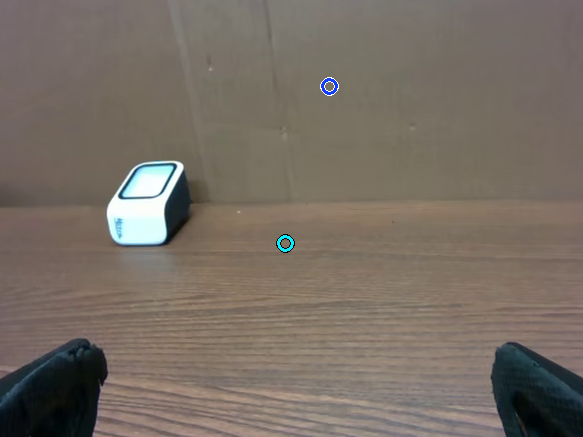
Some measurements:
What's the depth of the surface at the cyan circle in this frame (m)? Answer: Close to 0.533 m.
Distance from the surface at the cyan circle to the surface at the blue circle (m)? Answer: Looks like 0.235 m.
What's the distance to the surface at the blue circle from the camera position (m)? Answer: It's 0.568 m away.
